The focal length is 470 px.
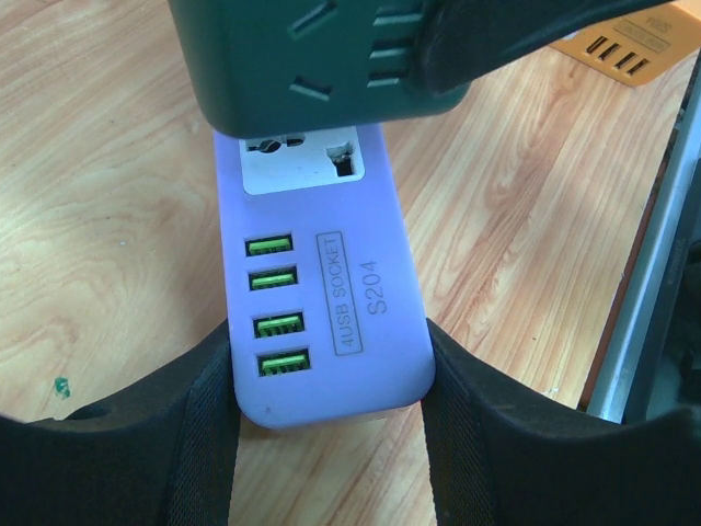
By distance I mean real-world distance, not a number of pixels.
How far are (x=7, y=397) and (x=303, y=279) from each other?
0.282 feet

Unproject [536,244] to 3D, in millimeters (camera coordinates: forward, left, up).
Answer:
(215, -84, 8)

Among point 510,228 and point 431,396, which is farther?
point 510,228

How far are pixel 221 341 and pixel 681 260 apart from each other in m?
0.23

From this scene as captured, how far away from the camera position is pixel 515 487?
0.07m

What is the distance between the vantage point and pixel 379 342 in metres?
0.11

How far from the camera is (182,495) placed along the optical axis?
0.08 metres

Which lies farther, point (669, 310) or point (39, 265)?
point (669, 310)

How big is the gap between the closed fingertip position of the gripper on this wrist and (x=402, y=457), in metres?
0.05

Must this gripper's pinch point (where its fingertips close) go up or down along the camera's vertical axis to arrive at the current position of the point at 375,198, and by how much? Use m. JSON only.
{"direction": "up", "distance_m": 0.037}

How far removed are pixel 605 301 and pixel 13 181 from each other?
0.24 m

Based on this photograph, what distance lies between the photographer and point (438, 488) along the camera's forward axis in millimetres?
118

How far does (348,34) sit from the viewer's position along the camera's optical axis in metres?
0.08

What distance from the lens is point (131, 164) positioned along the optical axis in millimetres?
157

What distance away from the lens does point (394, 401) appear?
11.0 cm

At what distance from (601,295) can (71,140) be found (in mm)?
225

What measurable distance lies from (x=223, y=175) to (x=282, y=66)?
0.175 feet

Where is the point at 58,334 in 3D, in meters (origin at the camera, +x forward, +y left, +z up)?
(0.132, 0.083, -0.020)

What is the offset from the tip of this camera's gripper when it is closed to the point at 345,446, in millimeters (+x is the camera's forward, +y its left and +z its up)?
(3, -3, -39)

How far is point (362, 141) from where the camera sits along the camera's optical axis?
13.2 centimetres

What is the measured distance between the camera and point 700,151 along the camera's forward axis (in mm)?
297

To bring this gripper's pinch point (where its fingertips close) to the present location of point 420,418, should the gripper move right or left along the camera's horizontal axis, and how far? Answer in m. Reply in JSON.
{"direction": "right", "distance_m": 0.029}

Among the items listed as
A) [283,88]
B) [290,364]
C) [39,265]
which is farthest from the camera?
[39,265]

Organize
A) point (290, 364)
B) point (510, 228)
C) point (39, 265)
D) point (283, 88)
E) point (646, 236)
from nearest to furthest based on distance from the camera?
point (283, 88), point (290, 364), point (39, 265), point (510, 228), point (646, 236)

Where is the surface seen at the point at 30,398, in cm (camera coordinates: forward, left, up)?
(12.4, 8.7, -3.7)

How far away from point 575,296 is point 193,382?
18.1 centimetres

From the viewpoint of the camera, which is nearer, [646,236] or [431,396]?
[431,396]
